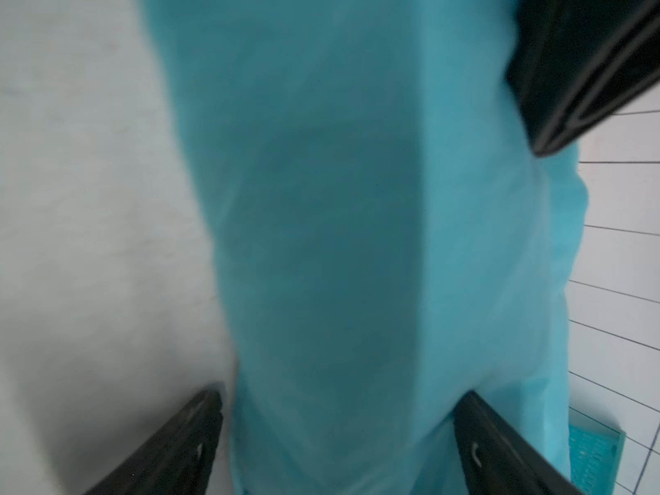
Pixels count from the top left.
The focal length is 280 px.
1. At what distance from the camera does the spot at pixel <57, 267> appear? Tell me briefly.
2.6 inches from the camera.
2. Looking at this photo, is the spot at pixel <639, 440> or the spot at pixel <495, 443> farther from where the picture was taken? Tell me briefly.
The farther one is the spot at pixel <639, 440>.
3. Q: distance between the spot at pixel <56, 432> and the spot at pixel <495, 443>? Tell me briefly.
roughly 4.4 inches
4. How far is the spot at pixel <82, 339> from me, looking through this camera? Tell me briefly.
It's roughly 2.8 inches from the lens.
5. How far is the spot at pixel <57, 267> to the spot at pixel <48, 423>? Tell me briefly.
It's about 1.5 inches.
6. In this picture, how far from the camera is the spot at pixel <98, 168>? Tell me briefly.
I'd estimate 2.6 inches.
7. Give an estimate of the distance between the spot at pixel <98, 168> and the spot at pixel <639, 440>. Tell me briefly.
Straight line: 25.2 inches.
